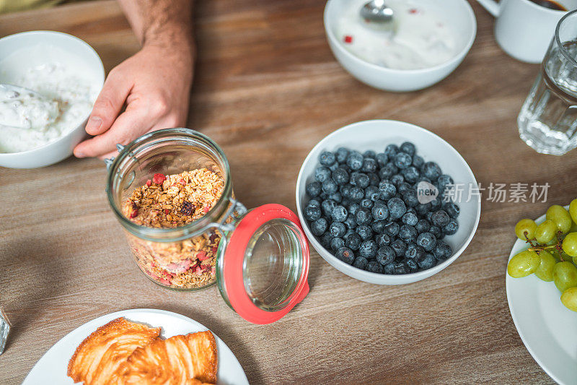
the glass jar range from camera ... 46.3 cm
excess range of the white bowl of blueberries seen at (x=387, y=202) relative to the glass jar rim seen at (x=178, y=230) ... 9.9 cm
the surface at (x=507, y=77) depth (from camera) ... 66.6 cm
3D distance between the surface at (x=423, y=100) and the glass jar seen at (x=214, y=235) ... 31.7 cm
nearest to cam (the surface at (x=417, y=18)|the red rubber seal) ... the red rubber seal
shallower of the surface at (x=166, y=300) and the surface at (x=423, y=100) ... the surface at (x=166, y=300)
